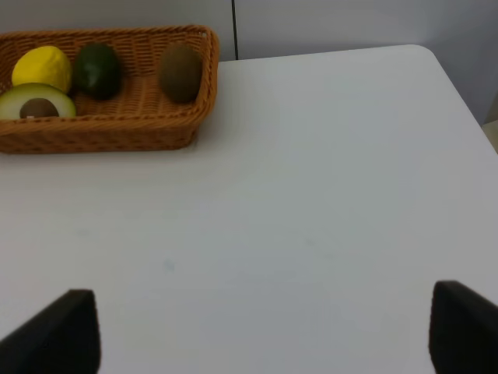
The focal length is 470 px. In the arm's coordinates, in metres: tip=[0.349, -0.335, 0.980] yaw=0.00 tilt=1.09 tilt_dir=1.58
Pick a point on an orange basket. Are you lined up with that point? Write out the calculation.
Orange basket: pixel (117, 128)
Going straight down, the gripper lands: below the image
Offset right in the image ≈ -0.142 m
Offset up in the image ≈ 0.306 m
Image right, in the arm's axes = (cos(yaw), sin(yaw)) = (cos(0.00), sin(0.00)) = (1.000, 0.000)
Image up, in the arm's axes = (-sin(yaw), cos(yaw)) = (0.000, 1.000)
Move = offset right × image right + offset up × image up = -0.142 × (1.000, 0.000) + 0.306 × (0.000, 1.000) = (-0.142, 0.306) m
New position = tip + move = (0.349, -0.335) + (-0.142, 0.306) = (0.207, -0.029) m
Length of the move = √((-0.142)² + 0.306²) = 0.337 m
Lined up (within 0.02 m)? 0.337 ≥ 0.02, so no
